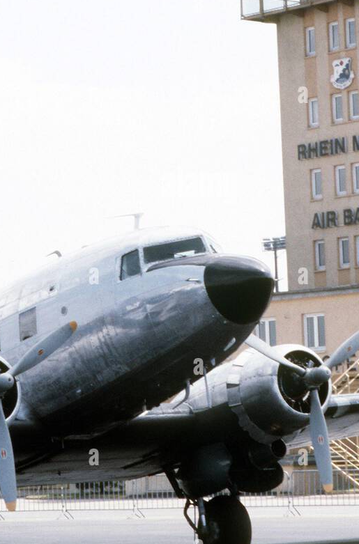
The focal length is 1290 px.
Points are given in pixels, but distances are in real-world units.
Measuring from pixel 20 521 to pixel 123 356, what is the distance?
91.8 ft

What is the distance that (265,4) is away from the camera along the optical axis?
7361cm

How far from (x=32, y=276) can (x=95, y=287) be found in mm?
2145

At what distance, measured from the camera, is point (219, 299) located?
20.6 meters

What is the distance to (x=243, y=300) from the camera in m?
20.6

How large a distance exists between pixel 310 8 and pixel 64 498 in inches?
1244

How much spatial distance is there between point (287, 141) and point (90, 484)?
88.0 ft

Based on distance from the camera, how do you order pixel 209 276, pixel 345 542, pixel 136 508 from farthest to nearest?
pixel 136 508 > pixel 345 542 > pixel 209 276

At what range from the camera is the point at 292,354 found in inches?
975

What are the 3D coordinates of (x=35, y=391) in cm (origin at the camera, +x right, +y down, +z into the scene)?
(-253, 210, 2279)

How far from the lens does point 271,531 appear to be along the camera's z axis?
114 feet

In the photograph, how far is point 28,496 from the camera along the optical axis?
61.4 metres

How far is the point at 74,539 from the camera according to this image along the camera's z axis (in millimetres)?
35598

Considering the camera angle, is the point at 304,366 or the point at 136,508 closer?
the point at 304,366

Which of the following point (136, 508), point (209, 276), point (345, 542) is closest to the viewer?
point (209, 276)

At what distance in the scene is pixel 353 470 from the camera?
55351mm

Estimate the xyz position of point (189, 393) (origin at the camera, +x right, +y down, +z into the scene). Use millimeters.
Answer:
(194, 2251, 23957)

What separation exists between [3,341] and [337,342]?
4195 centimetres

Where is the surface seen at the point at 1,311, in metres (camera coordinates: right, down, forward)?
(-3.31, 0.72, 24.09)

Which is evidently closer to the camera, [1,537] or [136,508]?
[1,537]

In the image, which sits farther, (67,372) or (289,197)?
(289,197)

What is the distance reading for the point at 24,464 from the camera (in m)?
24.2

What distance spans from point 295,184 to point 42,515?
28.3 metres
